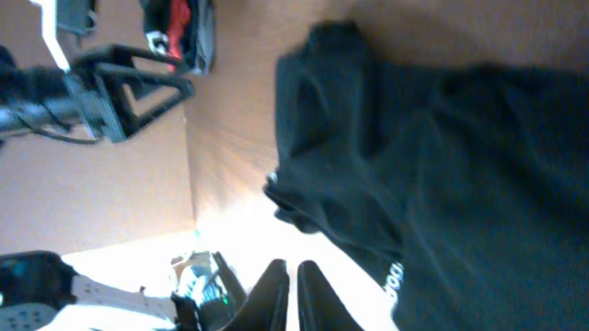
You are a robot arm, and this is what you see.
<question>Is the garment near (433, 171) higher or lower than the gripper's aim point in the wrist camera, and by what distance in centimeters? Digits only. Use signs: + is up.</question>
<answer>+0.6</answer>
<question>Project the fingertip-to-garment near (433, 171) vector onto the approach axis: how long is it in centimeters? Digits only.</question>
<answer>6.2</answer>
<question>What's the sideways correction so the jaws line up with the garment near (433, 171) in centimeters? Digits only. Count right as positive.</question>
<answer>+7.0</answer>
